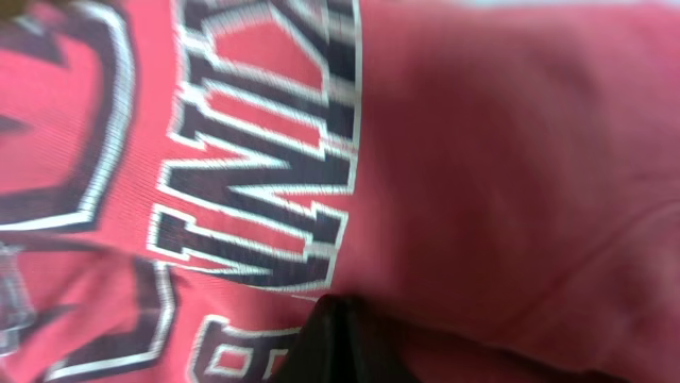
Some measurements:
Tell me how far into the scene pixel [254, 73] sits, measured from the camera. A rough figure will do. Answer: 9 cm from the camera.
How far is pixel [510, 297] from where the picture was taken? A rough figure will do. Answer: Depth: 10 cm.
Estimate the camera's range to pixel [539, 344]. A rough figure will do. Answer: I'd say 10 cm.
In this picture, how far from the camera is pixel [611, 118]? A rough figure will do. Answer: About 10 cm from the camera.
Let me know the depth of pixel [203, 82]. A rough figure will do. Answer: About 9 cm from the camera.
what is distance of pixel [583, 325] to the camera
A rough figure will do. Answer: Close to 10 cm.
